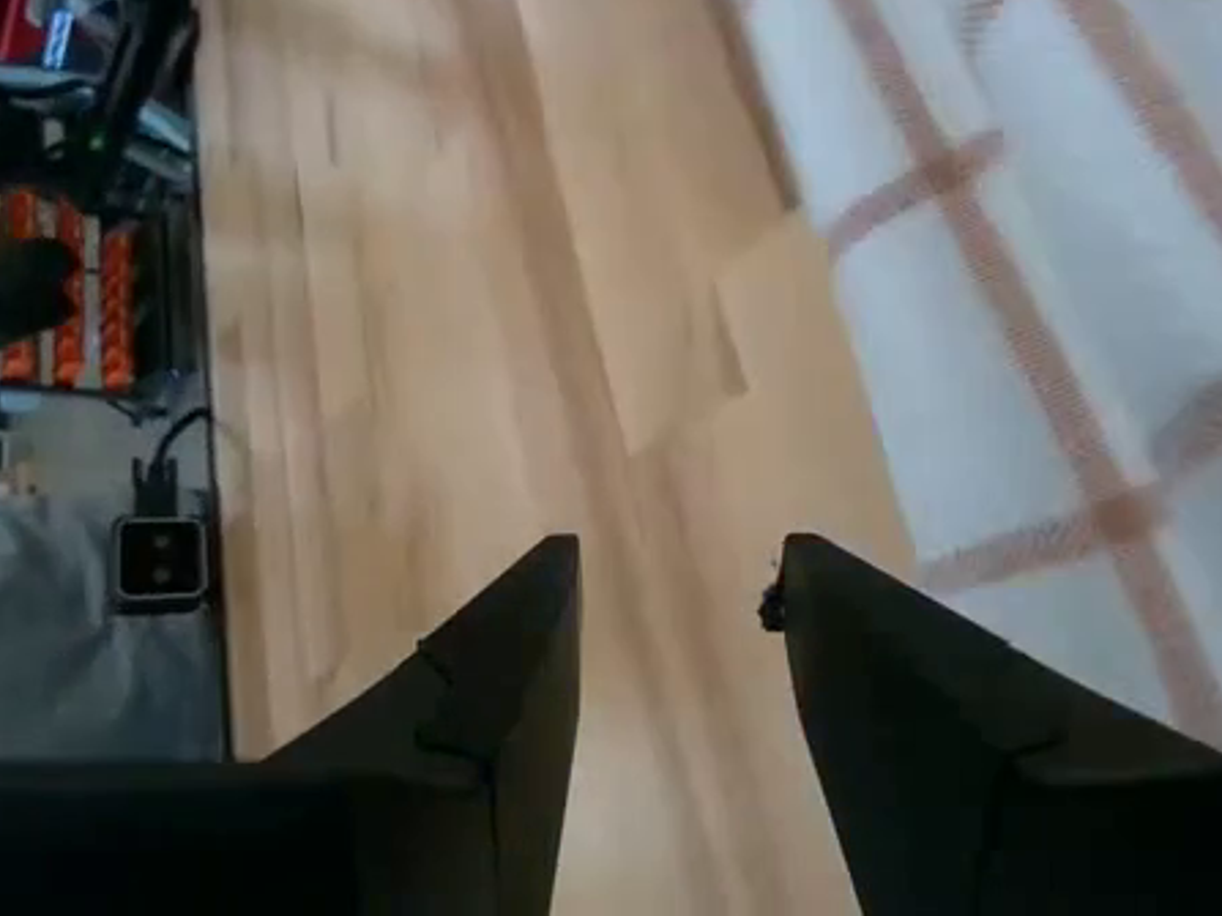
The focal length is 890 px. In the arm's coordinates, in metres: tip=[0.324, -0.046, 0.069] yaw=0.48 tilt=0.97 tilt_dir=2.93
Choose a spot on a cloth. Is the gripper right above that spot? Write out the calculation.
Cloth: at (1157, 258)
Spot straight below the gripper: (990, 584)
Offset right in the image ~ 0.037 m
Offset up in the image ~ 0.049 m
Image right, in the arm's axes = (cos(yaw), sin(yaw)) = (cos(0.48), sin(0.48)) = (0.887, 0.462)
Image up, in the arm's axes = (-sin(yaw), cos(yaw)) = (-0.462, 0.887)
Move = offset right * image right + offset up * image up = 0.037 * (0.887, 0.462) + 0.049 * (-0.462, 0.887) = (0.010, 0.061) m
Goal = tip + move = (0.324, -0.046) + (0.010, 0.061) = (0.334, 0.015) m
Length of the move = sqrt(0.010**2 + 0.061**2) = 0.062 m
Lined up (within 0.02 m)? 0.062 >= 0.02, so no
